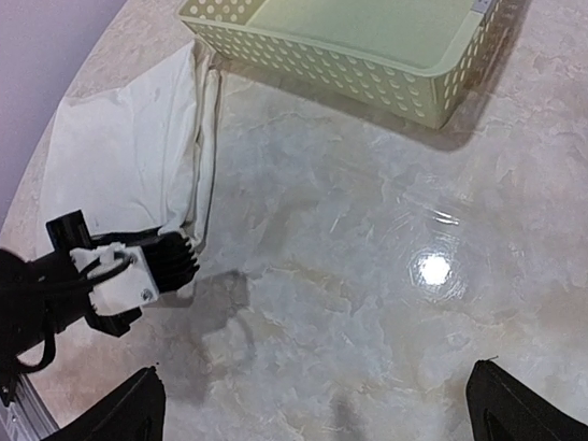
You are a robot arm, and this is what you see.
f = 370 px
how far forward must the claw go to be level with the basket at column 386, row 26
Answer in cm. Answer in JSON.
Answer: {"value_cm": 30.0}
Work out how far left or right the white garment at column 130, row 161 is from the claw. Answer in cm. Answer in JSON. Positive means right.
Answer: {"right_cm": -21.7}
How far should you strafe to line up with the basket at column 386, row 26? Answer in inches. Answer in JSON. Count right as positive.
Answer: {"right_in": 2.8}
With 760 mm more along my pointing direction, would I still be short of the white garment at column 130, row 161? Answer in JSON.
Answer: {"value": false}
